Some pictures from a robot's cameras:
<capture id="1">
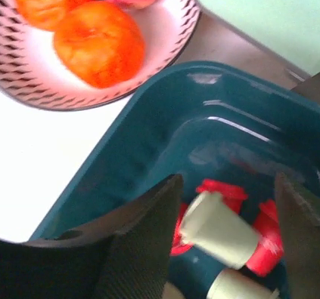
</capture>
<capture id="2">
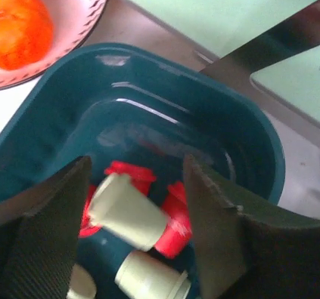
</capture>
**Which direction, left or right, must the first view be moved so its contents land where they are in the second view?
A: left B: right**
A: left

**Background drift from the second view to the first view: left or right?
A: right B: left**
A: right

